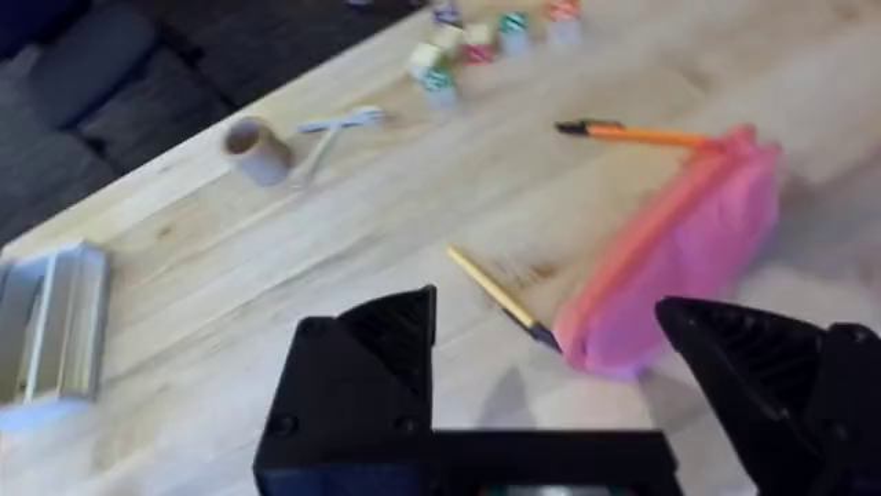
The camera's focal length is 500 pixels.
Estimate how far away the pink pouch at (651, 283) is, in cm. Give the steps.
Real size ≈ 23.8 cm
Opposite edges: (575, 367), (776, 146)
Apparent size = √((776 - 575)² + (367 - 146)²) = 299 px
Distance from the camera = focal length · real size / apparent size = 500 · 23.8 / 299 = 39.8 cm
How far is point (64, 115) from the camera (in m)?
1.420
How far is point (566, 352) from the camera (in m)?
0.395
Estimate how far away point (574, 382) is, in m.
0.425
